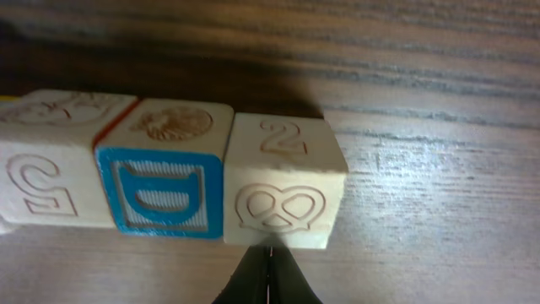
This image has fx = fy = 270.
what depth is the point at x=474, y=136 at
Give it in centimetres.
9.7 cm.
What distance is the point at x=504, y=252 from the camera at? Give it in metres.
0.129 m.
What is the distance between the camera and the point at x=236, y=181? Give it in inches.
2.5 in.
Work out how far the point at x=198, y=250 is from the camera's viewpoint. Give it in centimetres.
12.7 cm.
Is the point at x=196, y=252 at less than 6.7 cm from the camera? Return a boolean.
False
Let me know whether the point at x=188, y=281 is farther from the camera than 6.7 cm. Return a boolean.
True
